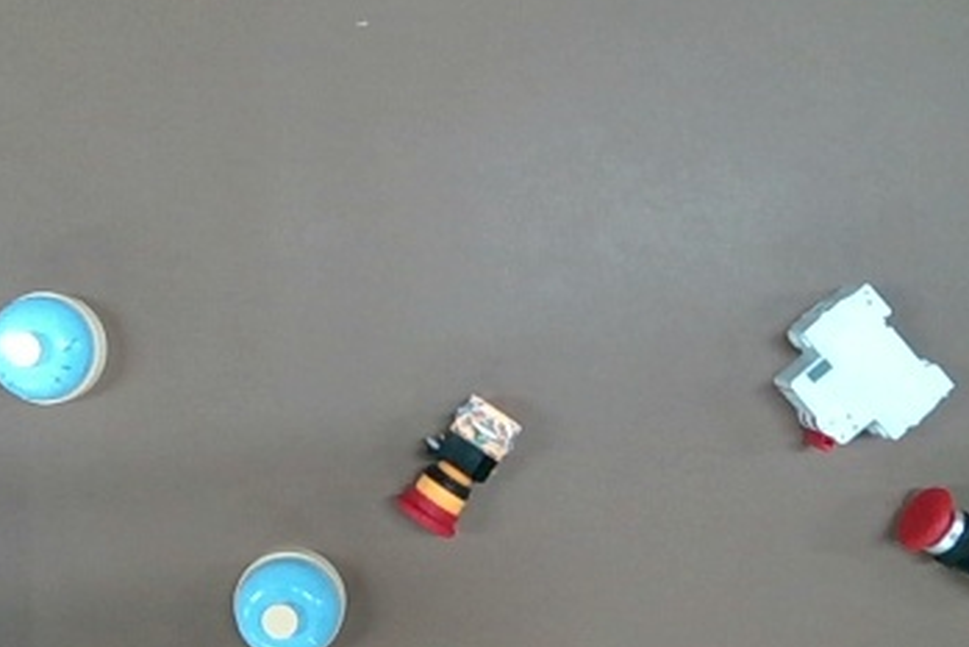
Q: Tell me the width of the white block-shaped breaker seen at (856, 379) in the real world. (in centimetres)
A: Approx. 6.8 cm.
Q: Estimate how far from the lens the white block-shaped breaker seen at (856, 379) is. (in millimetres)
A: Approx. 571 mm.
